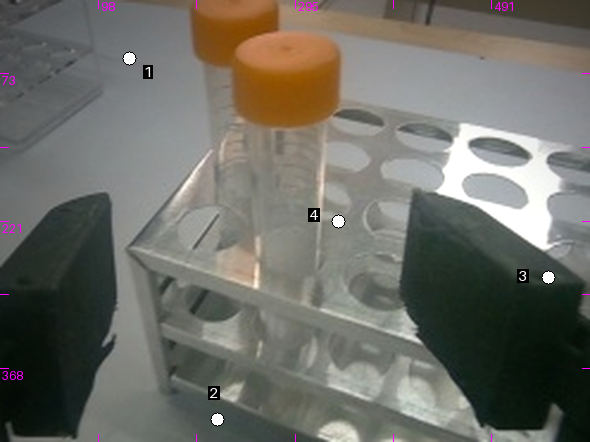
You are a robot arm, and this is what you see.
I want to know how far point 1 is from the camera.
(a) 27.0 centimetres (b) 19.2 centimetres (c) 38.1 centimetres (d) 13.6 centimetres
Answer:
(c) 38.1 centimetres
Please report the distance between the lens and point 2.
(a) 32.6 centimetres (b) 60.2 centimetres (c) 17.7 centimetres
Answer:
(c) 17.7 centimetres
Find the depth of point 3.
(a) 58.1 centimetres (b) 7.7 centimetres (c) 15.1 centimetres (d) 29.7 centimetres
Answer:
(b) 7.7 centimetres
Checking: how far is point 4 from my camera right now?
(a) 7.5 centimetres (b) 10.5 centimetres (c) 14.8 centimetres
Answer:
(c) 14.8 centimetres
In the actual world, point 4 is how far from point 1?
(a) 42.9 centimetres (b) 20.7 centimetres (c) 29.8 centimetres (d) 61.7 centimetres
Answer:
(c) 29.8 centimetres
